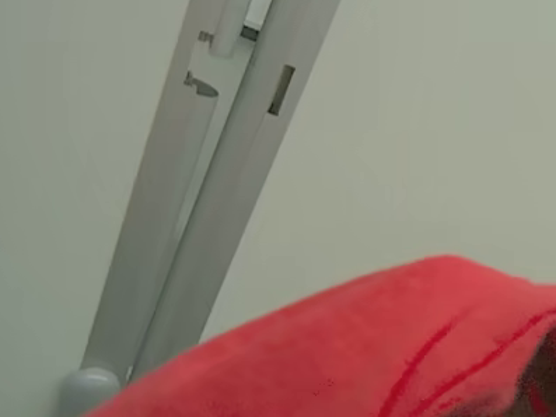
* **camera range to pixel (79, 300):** 21.1 inches
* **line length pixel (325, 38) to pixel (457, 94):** 4.2 inches
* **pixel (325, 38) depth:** 18.7 inches
